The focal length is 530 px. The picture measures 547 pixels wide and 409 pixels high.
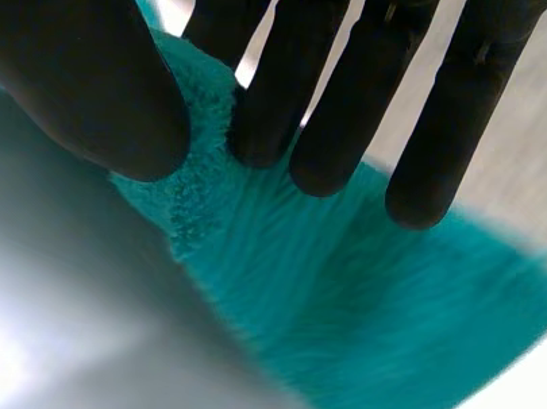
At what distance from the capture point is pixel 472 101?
12.2cm

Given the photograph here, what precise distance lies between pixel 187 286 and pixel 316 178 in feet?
0.486

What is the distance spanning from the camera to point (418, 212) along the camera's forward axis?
0.124m

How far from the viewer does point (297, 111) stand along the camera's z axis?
0.130 meters

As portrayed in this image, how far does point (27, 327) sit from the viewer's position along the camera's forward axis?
203 millimetres

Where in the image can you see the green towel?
(365, 296)

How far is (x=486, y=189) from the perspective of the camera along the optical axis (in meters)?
0.615

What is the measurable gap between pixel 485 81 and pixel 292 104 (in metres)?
0.044

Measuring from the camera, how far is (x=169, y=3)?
0.774 metres

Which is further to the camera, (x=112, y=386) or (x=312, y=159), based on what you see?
(x=112, y=386)

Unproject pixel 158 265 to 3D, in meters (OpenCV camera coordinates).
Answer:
(-0.056, 0.030, 0.258)

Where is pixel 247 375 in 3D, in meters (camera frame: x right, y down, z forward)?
(-0.012, 0.079, 0.245)

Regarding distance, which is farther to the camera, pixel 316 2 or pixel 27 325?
pixel 27 325

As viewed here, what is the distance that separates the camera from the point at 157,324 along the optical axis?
0.775 feet

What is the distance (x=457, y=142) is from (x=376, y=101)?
21 millimetres

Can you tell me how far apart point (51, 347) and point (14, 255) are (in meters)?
0.044

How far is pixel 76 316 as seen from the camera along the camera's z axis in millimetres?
217
